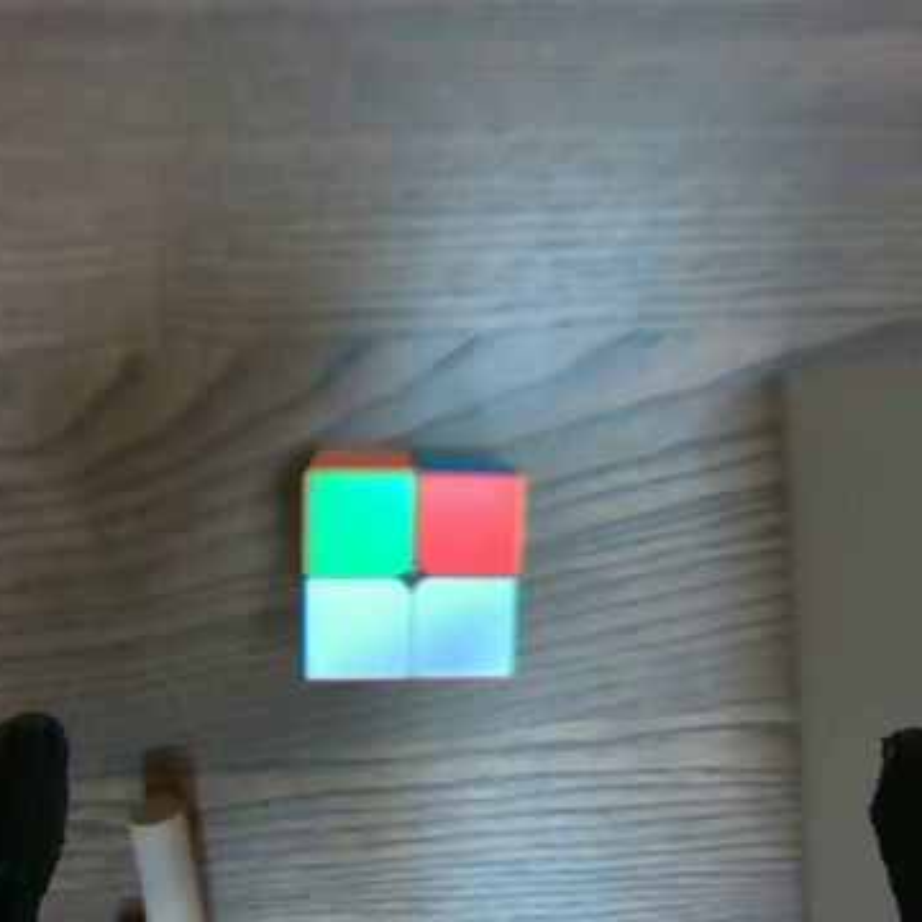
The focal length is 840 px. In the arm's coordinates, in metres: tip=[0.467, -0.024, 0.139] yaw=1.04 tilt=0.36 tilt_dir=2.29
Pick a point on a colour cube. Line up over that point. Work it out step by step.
Colour cube: at (413, 513)
Where the gripper would land: (422, 561)
Error right in the image ~ -0.003 m
Error up in the image ~ 0.011 m
Image right, in the arm's axes = (cos(yaw), sin(yaw)) = (cos(1.04), sin(1.04)) = (0.506, 0.862)
Image up, in the arm's axes = (-sin(yaw), cos(yaw)) = (-0.862, 0.506)
Move = error right * image right + error up * image up = -0.003 * (0.506, 0.862) + 0.011 * (-0.862, 0.506) = (-0.011, 0.003) m
New position = tip + move = (0.467, -0.024) + (-0.011, 0.003) = (0.456, -0.021) m
Distance to move = sqrt((-0.011)**2 + 0.003**2) = 0.011 m
Already lined up (within 0.02 m)? 0.011 < 0.02, so yes
